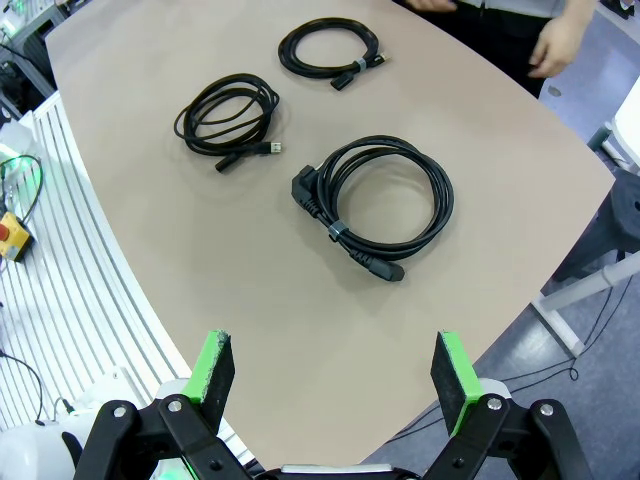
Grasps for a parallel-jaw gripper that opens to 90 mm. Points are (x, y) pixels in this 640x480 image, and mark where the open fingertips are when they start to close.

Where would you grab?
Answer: [[352, 50], [392, 50]]

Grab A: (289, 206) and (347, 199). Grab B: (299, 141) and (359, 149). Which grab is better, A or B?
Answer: A

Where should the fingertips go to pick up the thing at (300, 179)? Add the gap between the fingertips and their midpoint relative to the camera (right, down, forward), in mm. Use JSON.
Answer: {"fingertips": [[287, 186], [352, 194]], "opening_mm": 76, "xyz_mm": [-2, -65, 411]}

